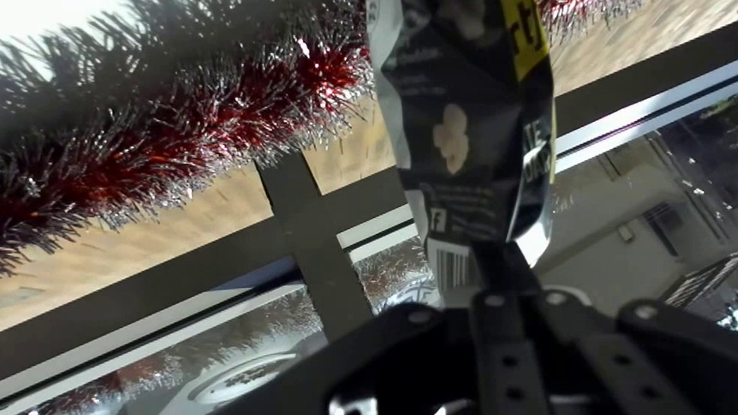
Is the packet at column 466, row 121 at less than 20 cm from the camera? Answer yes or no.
yes
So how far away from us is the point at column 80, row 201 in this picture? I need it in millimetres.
375 mm
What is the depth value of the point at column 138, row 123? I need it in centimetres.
35.8 cm
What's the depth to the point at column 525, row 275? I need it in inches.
5.5 in
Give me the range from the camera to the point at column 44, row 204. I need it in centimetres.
37.2 cm
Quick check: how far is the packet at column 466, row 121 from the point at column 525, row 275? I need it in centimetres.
4.4 cm
